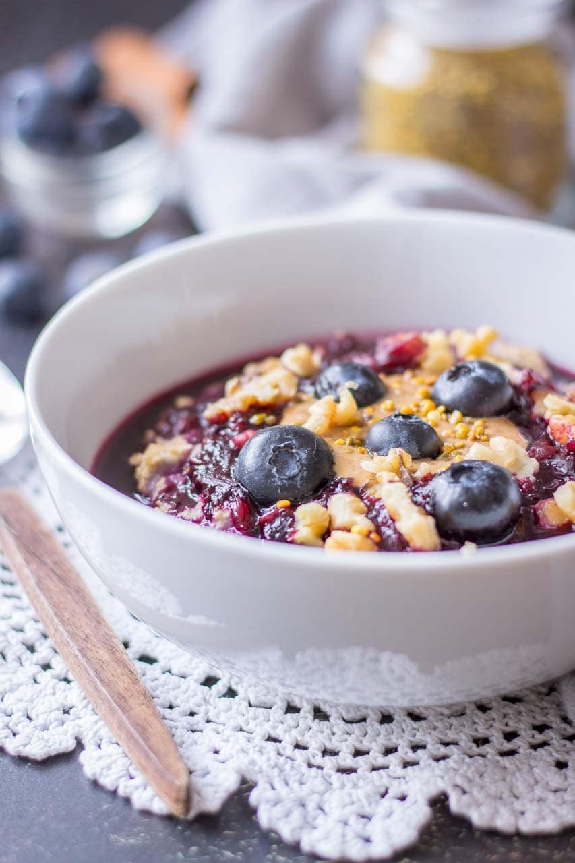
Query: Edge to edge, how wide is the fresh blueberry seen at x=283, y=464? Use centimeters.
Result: Around 1.5 centimeters
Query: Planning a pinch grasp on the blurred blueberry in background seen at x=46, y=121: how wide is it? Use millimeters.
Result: Around 15 millimeters
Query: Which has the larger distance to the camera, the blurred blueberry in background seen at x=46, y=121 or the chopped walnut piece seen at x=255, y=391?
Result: The blurred blueberry in background
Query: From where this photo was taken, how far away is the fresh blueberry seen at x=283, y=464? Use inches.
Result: Around 9.5 inches
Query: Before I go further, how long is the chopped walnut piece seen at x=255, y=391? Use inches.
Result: Around 0.7 inches
